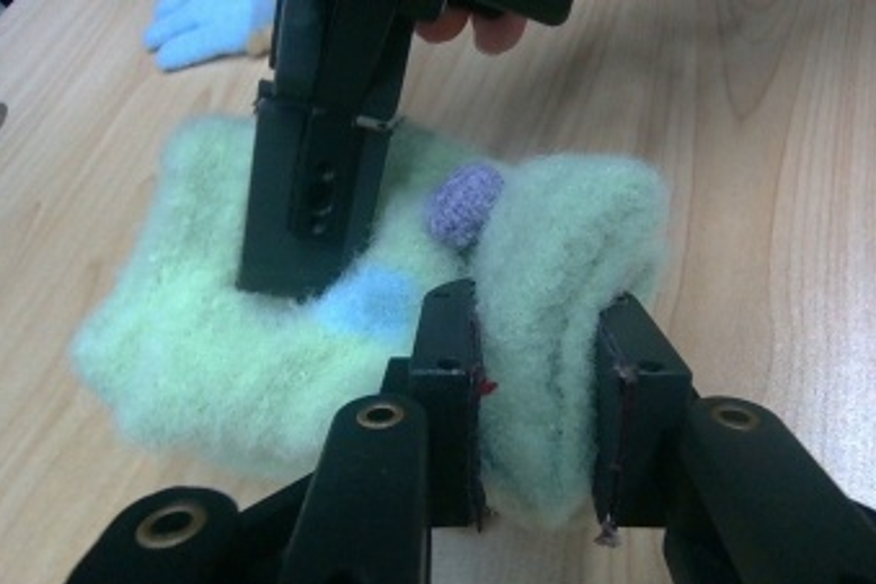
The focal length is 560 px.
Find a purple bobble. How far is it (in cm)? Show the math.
Pixel: (466, 205)
Edge pixels: (442, 243), (483, 160)
Apparent size = √((483 - 442)² + (243 - 160)²) = 93 px
Physical size ≈ 1.7 cm
Depth = focal length × physical size / apparent size = 560 × 1.7 / 93 = 10.2 cm
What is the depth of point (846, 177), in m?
0.141
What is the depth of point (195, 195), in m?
0.116
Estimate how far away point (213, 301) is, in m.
0.116
